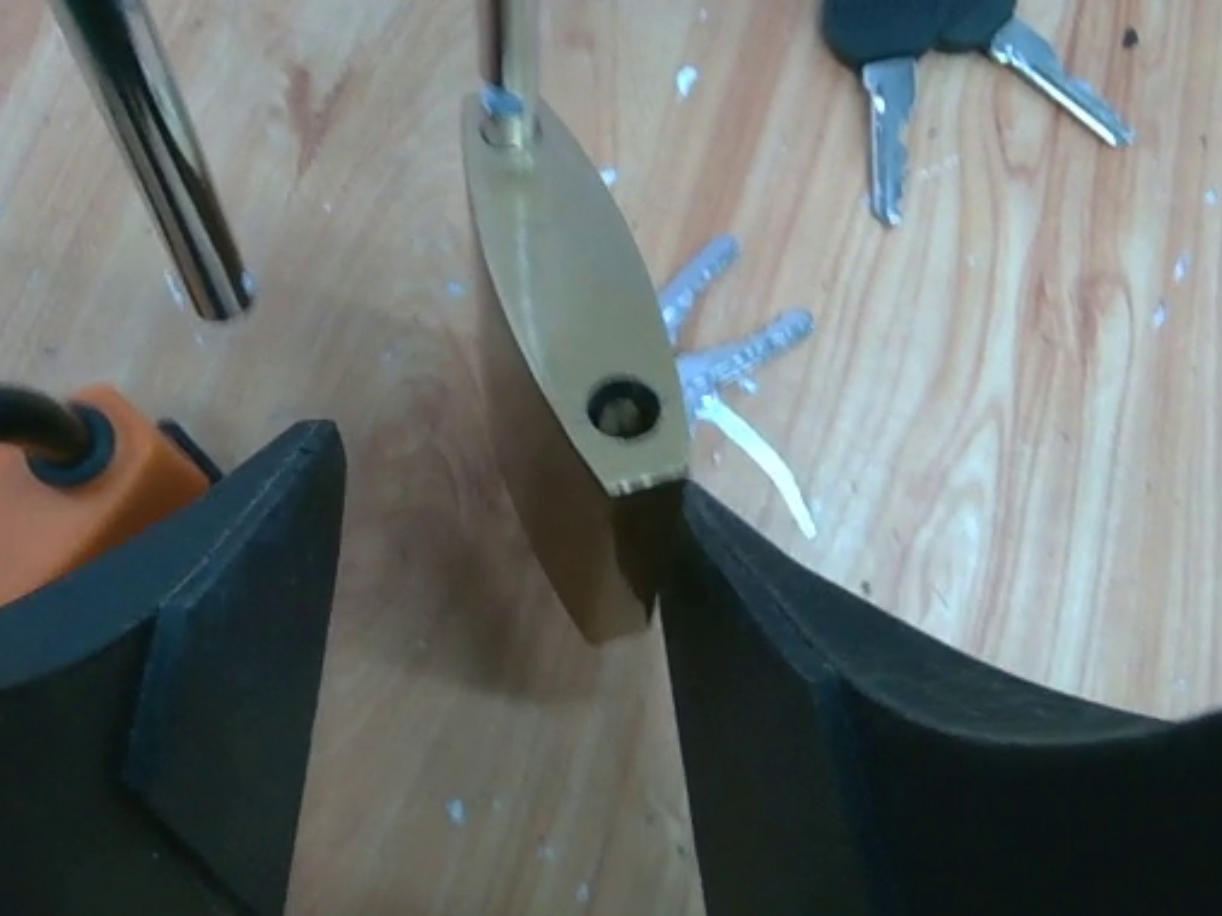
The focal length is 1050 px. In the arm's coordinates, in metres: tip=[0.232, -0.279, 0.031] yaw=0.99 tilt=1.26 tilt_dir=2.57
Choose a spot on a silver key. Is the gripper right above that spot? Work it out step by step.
Silver key: at (1023, 49)
Going straight down, the gripper lands at: (492, 525)
Gap right in the image ≈ 0.100 m
Gap up in the image ≈ 0.092 m
Image right, in the arm's axes = (cos(yaw), sin(yaw)) = (cos(0.99), sin(0.99)) = (0.549, 0.836)
Image up, in the arm's axes = (-sin(yaw), cos(yaw)) = (-0.836, 0.549)
Move = gap right · image right + gap up · image up = 0.100 · (0.549, 0.836) + 0.092 · (-0.836, 0.549) = (-0.022, 0.134) m
Target = tip + move = (0.232, -0.279) + (-0.022, 0.134) = (0.210, -0.145) m
Length of the move = √((-0.022)² + 0.134²) = 0.136 m
Lined up (within 0.02 m)? 0.136 ≥ 0.02, so no
